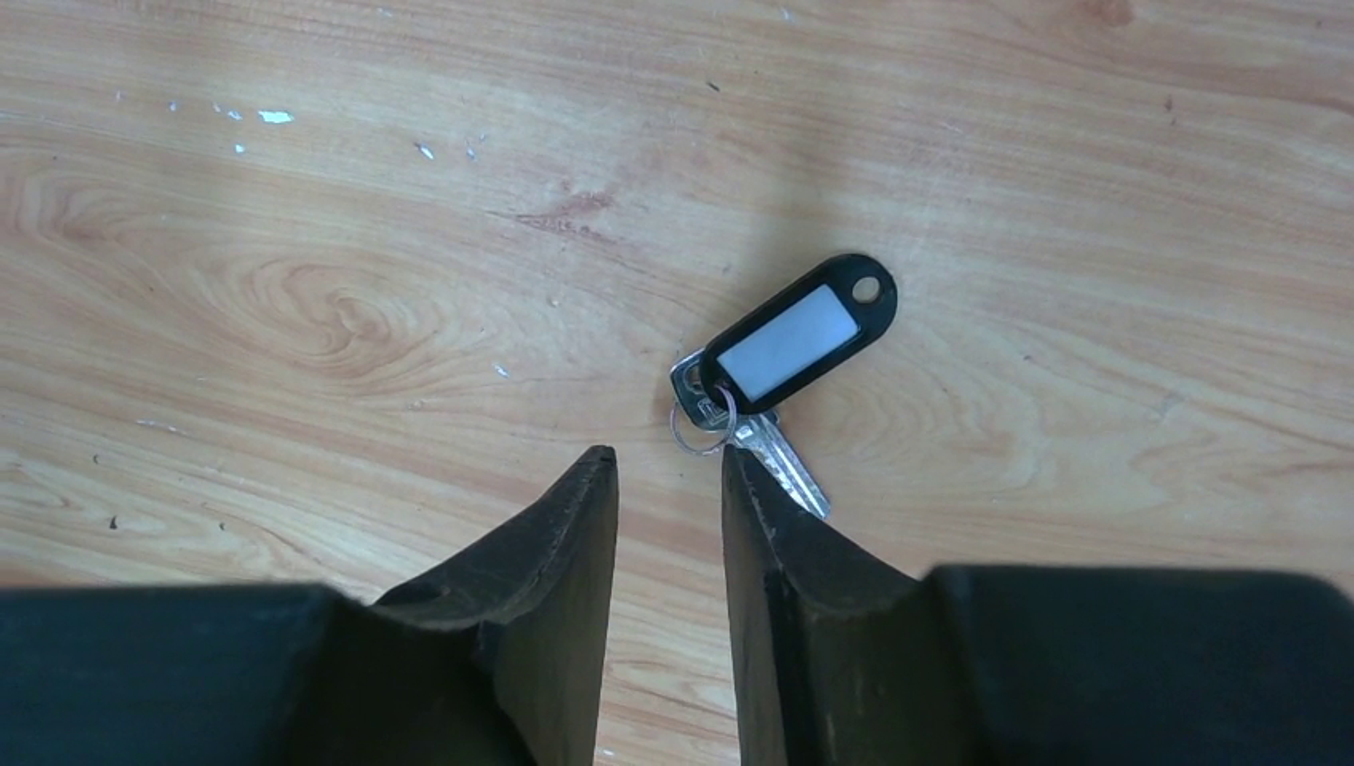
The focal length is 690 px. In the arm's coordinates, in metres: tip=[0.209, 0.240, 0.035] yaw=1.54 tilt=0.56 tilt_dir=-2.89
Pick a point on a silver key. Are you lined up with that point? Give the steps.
Silver key: pixel (764, 434)
Going straight down, the gripper lands at: (662, 421)
Gap right in the image ≈ 0.025 m
Gap up in the image ≈ -0.001 m
Image right, in the arm's axes = (cos(yaw), sin(yaw)) = (cos(1.54), sin(1.54)) = (0.031, 1.000)
Image up, in the arm's axes = (-sin(yaw), cos(yaw)) = (-1.000, 0.031)
Move = gap right · image right + gap up · image up = 0.025 · (0.031, 1.000) + (-0.001) · (-1.000, 0.031) = (0.002, 0.025) m
New position = tip + move = (0.209, 0.240) + (0.002, 0.025) = (0.211, 0.265) m
Length of the move = √(0.002² + 0.025²) = 0.025 m
Lined up (within 0.02 m)? 0.025 ≥ 0.02, so no
